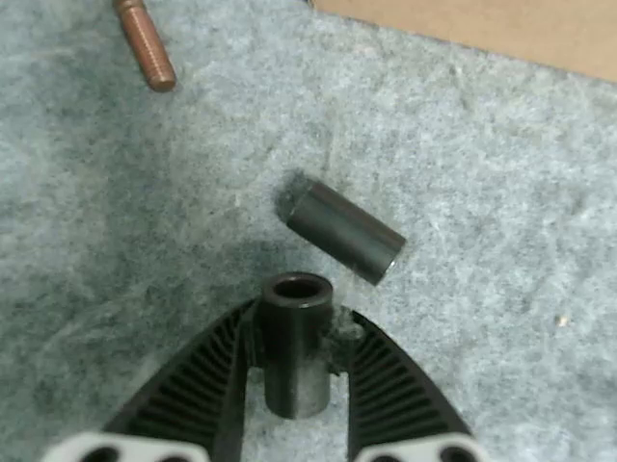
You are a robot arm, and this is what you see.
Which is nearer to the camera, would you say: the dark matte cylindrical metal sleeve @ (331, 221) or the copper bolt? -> The dark matte cylindrical metal sleeve
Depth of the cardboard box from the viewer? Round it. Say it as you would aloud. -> Six inches
